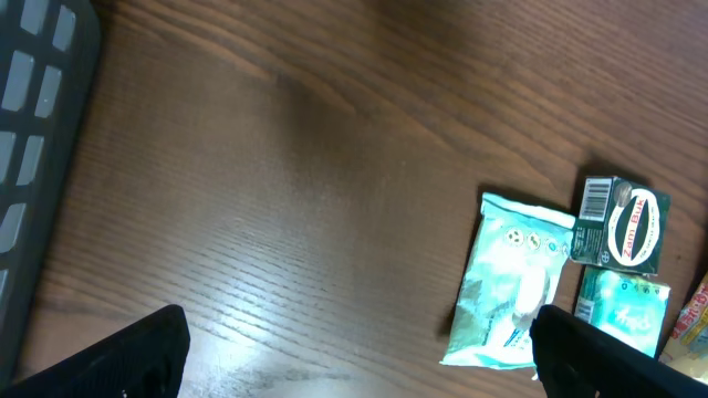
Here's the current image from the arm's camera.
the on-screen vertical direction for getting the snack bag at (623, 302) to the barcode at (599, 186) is up
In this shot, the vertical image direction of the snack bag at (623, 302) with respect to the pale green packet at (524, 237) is down.
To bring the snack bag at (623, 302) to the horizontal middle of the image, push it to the left.
